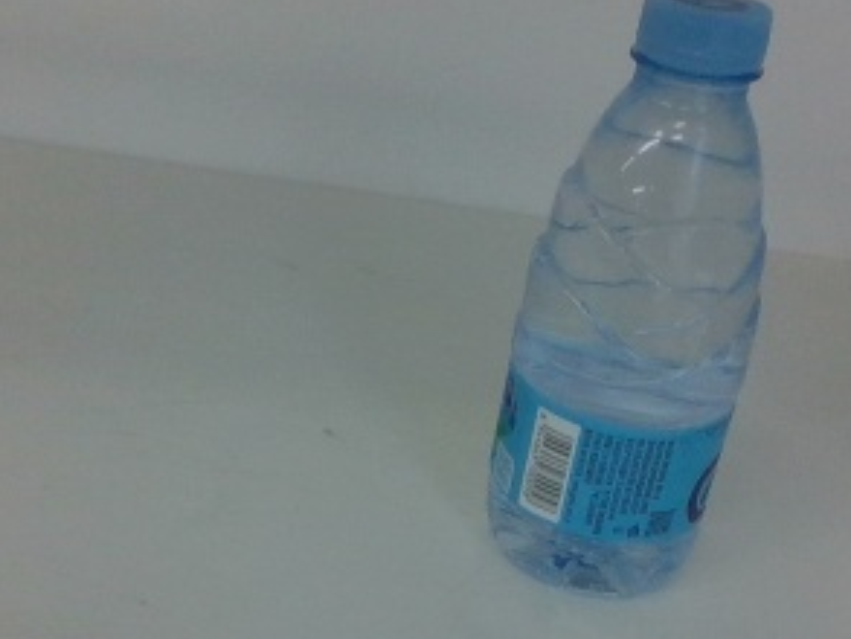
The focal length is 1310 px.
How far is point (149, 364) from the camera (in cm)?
47.0
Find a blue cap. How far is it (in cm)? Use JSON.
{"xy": [701, 39], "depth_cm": 30.6}
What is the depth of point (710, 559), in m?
0.42
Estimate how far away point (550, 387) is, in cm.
36.0
